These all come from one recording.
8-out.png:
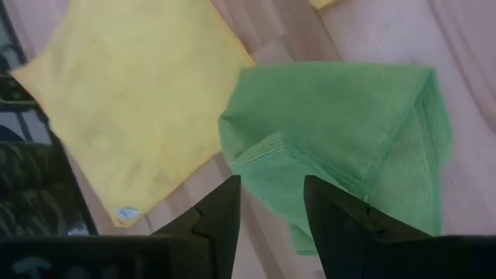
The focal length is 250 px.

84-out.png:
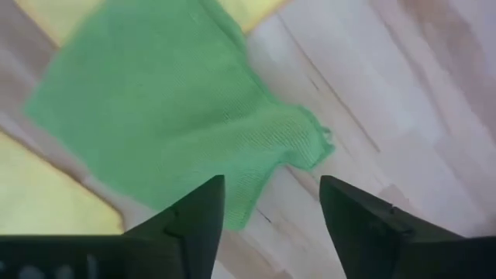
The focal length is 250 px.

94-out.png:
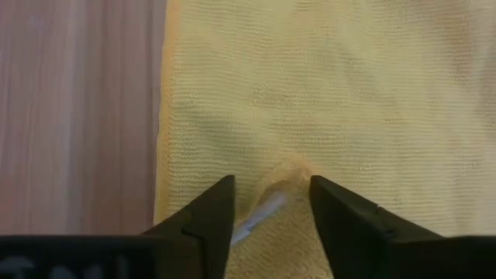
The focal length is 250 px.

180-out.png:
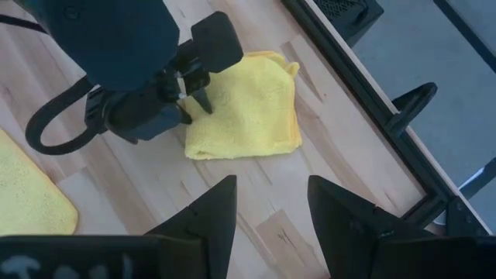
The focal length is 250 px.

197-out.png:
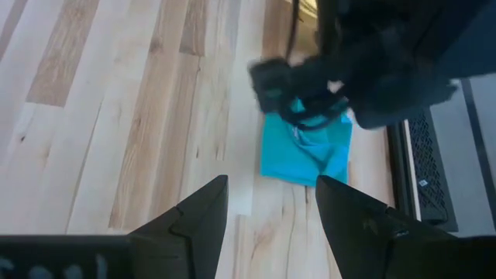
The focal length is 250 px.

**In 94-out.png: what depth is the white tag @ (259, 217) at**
10.9 cm

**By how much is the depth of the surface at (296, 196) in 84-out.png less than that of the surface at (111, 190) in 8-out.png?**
12.1 cm

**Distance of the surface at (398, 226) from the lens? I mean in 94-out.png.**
6.2 cm

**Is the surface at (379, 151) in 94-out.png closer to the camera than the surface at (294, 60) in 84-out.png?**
yes

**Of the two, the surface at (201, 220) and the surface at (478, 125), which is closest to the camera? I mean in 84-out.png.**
the surface at (201, 220)

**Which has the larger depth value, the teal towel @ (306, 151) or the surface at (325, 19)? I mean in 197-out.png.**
the teal towel @ (306, 151)

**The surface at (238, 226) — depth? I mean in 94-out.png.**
10.7 cm

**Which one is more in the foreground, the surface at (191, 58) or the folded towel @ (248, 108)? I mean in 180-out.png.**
the surface at (191, 58)

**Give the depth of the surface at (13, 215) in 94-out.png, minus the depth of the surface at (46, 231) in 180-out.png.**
-19.8 cm

